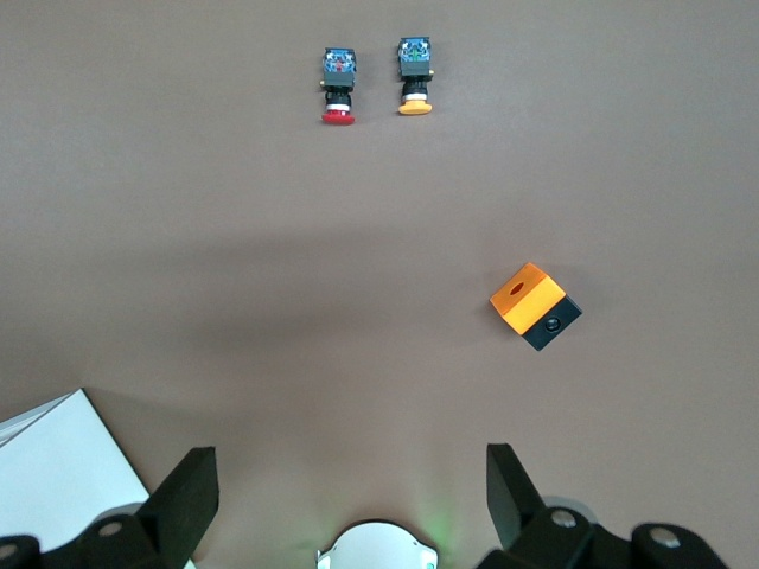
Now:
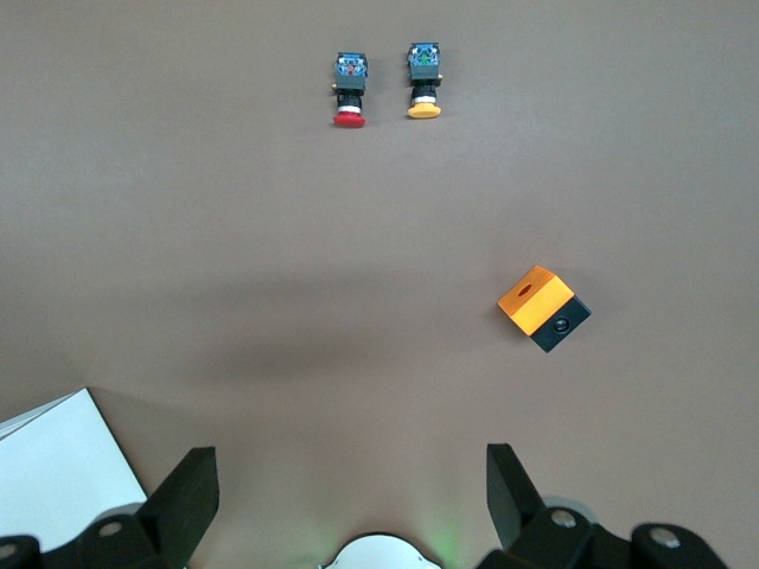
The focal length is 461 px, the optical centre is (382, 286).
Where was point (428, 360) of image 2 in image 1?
[421, 357]
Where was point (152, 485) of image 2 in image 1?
[153, 484]
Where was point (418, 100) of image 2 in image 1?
[408, 97]
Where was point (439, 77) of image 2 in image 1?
[430, 73]
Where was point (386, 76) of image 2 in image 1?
[375, 71]
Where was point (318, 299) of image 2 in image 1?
[311, 298]
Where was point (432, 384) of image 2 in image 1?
[425, 379]
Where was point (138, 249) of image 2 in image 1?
[127, 251]
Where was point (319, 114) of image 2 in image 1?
[307, 111]
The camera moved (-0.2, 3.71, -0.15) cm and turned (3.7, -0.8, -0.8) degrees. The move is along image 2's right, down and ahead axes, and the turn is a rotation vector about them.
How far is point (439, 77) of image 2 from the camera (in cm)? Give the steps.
Match in image 1: (430, 73)
Lens distortion: small
With the camera's turn undone = (430, 73) rotated by (-3.7, 0.8, 0.8) degrees = (438, 109)
Parallax in y = 109 - 77 = 32 px
Pixels from centre = 109 - 286 = -177 px
Depth = (focal length * move down - pixels from centre * move ahead) / parallax = (461 * 3.71 - (-177) * (-0.15)) / 32 = (1710.31 - 26.55) / 32 = 1683.76 / 32 = 52.6 cm
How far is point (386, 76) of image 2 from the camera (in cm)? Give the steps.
Match in image 1: (375, 71)
Lens distortion: small
With the camera's turn undone = (375, 71) rotated by (-3.7, 0.8, 0.8) degrees = (384, 106)
Parallax in y = 106 - 76 = 30 px
Pixels from centre = 106 - 286 = -180 px
Depth = (focal length * move down - pixels from centre * move ahead) / parallax = (461 * 3.71 - (-180) * (-0.15)) / 30 = (1710.31 - 27) / 30 = 1683.31 / 30 = 56.1 cm
